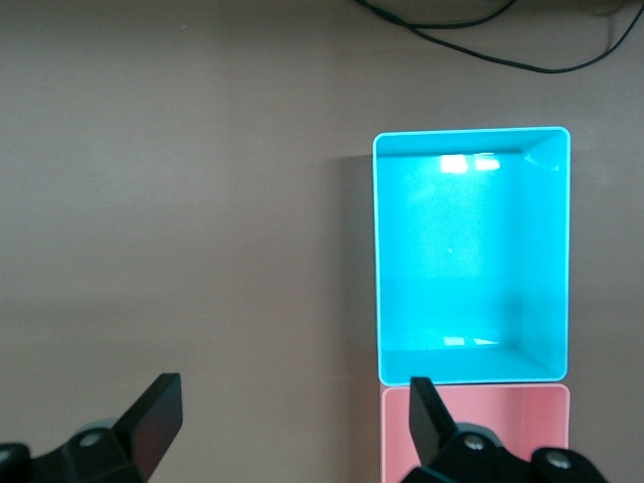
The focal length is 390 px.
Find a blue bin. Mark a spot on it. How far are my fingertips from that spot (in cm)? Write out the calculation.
Where the fingertips would meet: at (298, 384), depth ≈ 16.4 cm
Blue bin: at (548, 252), depth ≈ 51.4 cm
Ahead = object depth − fingertip depth = 51.4 − 16.4 = 35.0 cm
Right of the fingertips ≈ 30.9 cm
Down from the fingertips ≈ -4.8 cm
Distance = √(ahead² + right² + down²) = √(35.0² + 30.9² + (-4.8)²) = 46.9 cm
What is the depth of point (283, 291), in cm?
59.3
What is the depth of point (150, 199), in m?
0.586
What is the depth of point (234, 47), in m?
0.567
